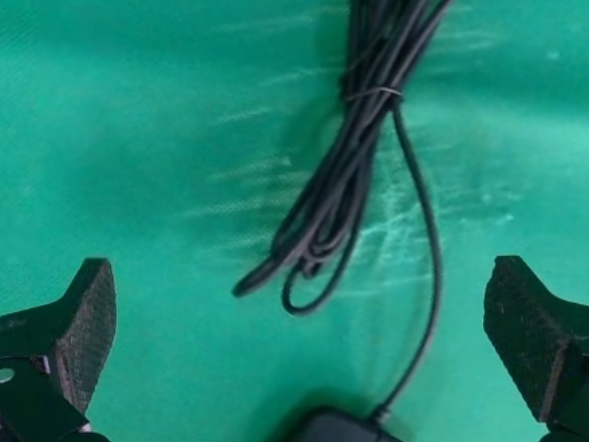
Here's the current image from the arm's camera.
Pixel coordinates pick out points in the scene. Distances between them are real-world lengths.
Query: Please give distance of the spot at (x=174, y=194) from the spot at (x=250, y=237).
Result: 1.1in.
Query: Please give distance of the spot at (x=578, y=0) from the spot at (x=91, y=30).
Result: 6.2in.
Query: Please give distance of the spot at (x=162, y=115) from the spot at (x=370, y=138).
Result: 2.6in.
